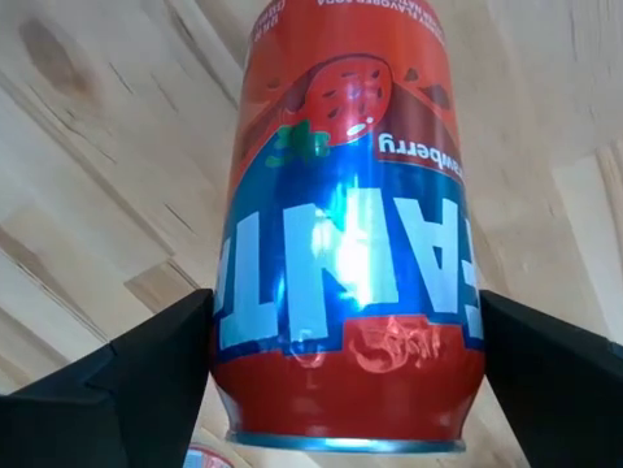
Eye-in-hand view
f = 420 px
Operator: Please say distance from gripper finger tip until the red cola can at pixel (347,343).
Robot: Estimated at 3.4cm.
